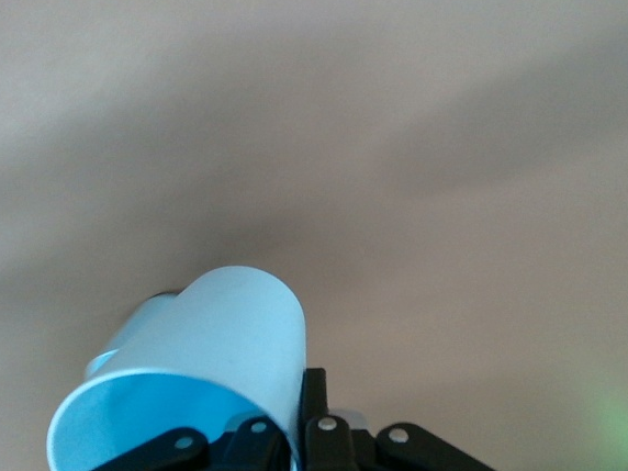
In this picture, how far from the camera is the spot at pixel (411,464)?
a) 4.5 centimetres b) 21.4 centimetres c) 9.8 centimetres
c
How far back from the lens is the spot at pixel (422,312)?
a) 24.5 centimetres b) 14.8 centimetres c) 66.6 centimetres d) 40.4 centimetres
d
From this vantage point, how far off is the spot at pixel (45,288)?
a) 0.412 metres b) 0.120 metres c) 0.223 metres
a
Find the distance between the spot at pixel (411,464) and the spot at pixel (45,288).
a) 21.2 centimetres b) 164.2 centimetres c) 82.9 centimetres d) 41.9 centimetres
d
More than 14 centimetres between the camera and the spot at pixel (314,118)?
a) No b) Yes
b
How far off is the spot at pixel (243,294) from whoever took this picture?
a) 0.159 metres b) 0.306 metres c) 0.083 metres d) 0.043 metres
a
